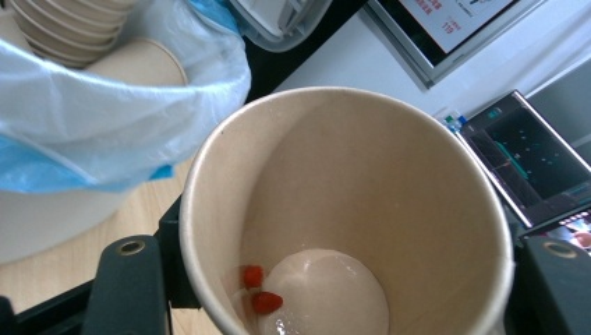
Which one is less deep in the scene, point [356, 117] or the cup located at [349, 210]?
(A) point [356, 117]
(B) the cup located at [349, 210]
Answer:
A
